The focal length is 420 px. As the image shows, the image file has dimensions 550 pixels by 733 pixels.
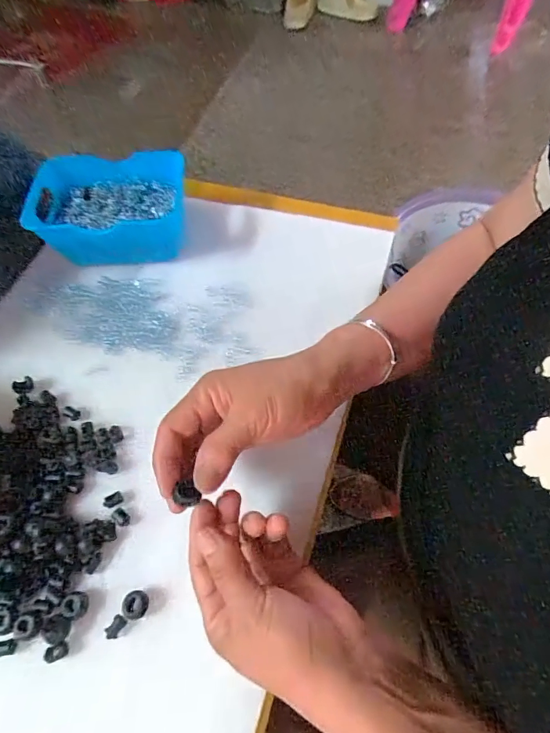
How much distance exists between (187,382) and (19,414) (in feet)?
0.49

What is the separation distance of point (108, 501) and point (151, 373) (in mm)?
117

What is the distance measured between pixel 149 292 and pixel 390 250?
250 mm

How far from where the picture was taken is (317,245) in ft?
1.45

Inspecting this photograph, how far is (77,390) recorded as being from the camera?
1.258 feet

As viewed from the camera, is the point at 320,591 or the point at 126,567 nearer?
the point at 320,591

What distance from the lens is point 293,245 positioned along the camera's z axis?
1.472ft

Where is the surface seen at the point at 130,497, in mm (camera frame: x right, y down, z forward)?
(-115, 105, 335)

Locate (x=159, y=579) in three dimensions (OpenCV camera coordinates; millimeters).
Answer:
(-85, 157, 309)

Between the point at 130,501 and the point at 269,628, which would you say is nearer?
the point at 269,628

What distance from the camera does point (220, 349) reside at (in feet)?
1.30

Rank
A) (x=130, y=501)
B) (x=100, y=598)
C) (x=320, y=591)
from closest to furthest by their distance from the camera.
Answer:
(x=320, y=591), (x=100, y=598), (x=130, y=501)

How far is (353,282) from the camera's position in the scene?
440 mm

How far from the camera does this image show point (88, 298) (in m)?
0.43

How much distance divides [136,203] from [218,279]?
119 millimetres

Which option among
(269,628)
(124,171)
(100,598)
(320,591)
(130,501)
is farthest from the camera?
(124,171)

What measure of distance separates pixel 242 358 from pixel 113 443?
13.6 cm

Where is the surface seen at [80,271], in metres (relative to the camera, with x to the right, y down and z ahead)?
(-0.206, -0.102, 0.445)

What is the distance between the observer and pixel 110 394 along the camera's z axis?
0.38 m

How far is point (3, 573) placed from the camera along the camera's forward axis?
0.997ft

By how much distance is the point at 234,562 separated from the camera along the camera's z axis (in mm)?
245

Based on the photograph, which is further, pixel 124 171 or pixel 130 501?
pixel 124 171

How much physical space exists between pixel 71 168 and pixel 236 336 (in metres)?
0.25
